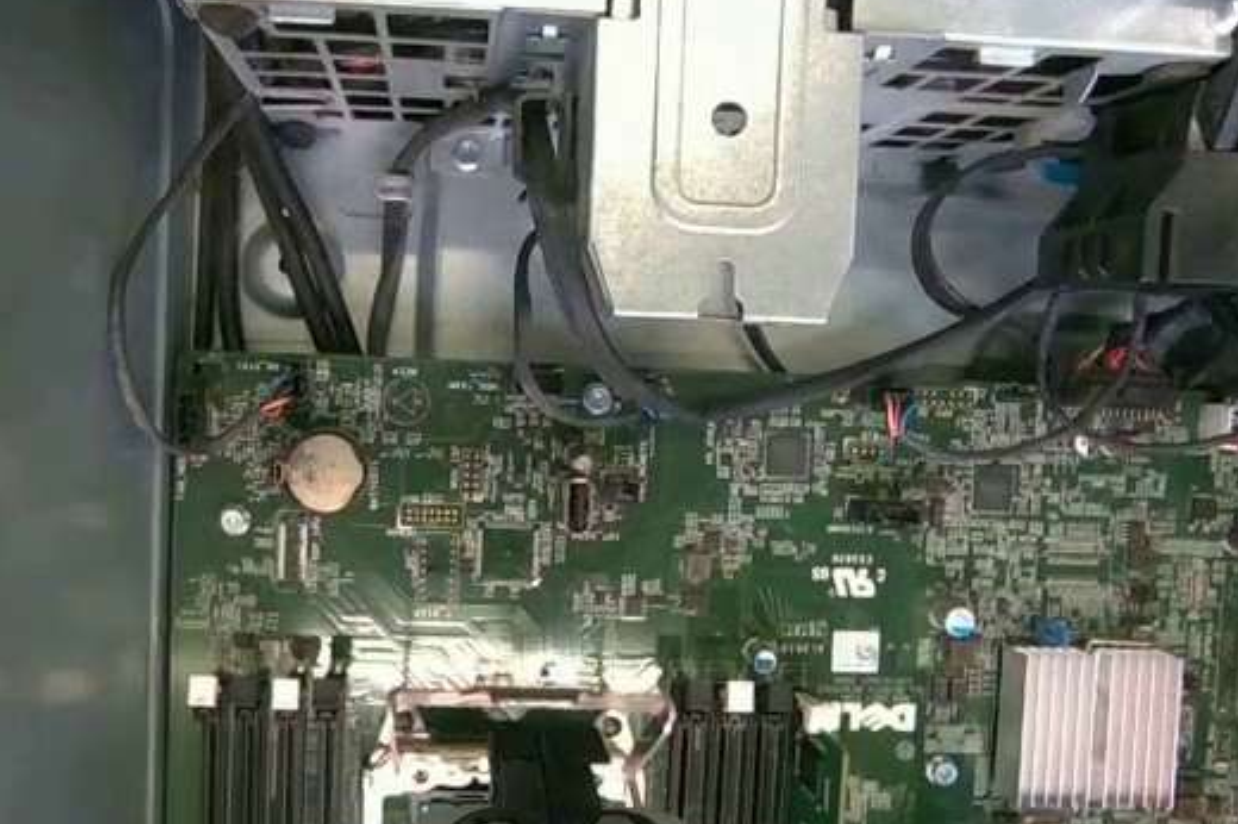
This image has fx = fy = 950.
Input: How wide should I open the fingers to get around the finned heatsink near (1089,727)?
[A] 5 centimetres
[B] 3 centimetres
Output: A
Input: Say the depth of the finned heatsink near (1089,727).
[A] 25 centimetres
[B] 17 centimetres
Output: A
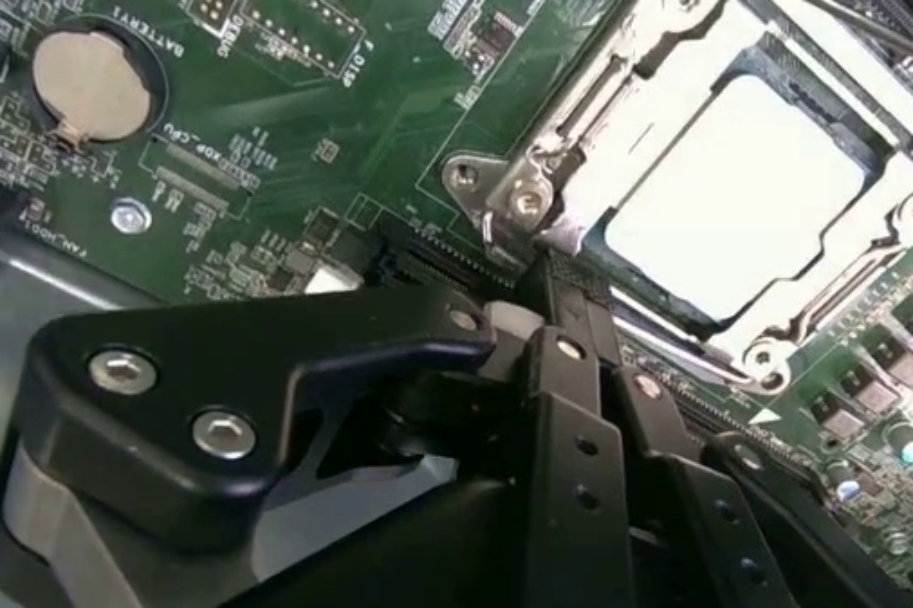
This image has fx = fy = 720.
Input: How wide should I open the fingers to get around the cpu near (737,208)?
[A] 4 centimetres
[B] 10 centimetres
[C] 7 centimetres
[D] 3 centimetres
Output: A
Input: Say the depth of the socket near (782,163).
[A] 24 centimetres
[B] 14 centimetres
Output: B
